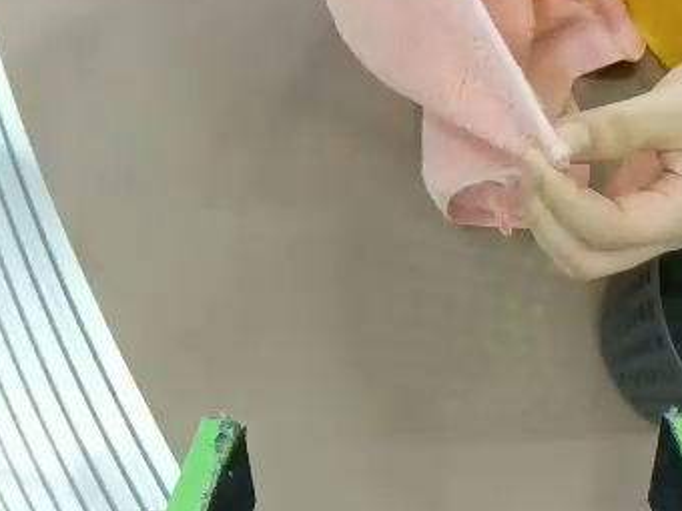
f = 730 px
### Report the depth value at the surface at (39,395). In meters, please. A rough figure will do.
Somewhere near 0.76m.

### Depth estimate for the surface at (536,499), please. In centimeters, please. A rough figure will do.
Approximately 59cm.

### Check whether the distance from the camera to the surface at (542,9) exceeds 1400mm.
Nope

